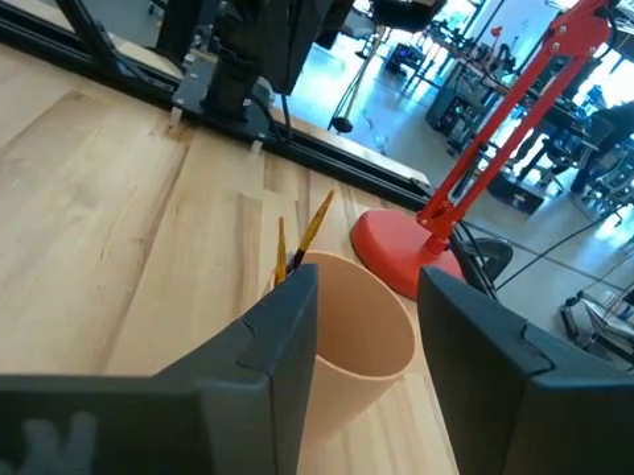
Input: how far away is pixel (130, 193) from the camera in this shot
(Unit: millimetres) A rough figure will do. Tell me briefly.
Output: It's about 398 millimetres away.
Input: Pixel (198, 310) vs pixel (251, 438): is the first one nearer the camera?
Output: no
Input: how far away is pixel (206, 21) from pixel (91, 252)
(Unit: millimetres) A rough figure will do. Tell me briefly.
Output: Around 878 millimetres, point to point.
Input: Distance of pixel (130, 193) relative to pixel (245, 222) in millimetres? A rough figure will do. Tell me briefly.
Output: ~110 millimetres
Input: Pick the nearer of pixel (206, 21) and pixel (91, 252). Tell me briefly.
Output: Going with pixel (91, 252).
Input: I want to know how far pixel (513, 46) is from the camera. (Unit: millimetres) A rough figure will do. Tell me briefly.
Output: Approximately 4638 millimetres.
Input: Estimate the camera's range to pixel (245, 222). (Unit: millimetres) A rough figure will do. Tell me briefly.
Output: Looks like 443 millimetres.
